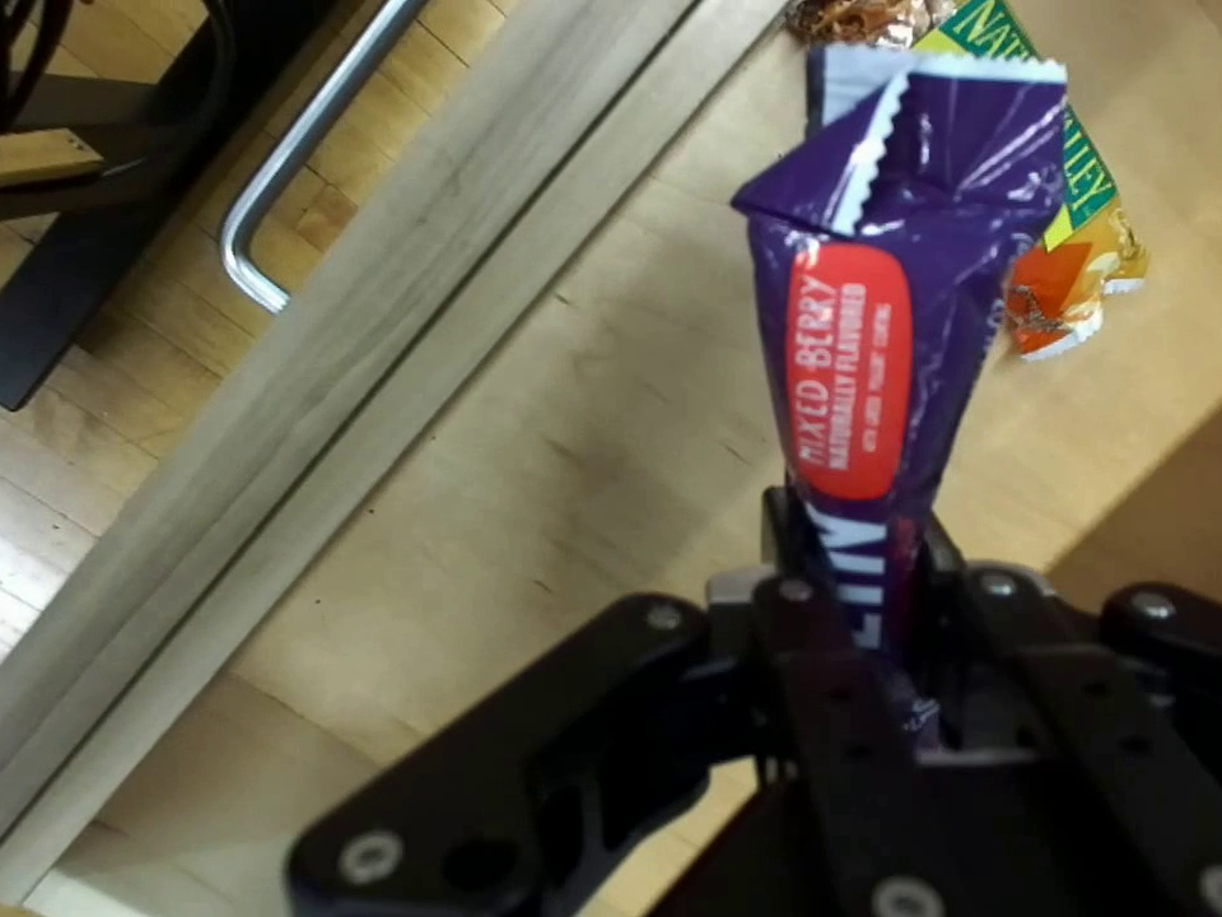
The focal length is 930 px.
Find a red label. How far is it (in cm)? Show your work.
Position in the image: (850, 291)
Opposite edges: (787, 371), (909, 371)
Size in the image = 909 − 787 = 122 px
Actual size ≈ 1.6 cm
Distance = focal length × actual size ÷ size in the image = 930 × 1.6 ÷ 122 = 12.2 cm
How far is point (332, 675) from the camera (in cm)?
30.3
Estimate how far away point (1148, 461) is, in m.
0.305
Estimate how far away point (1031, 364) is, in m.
0.290
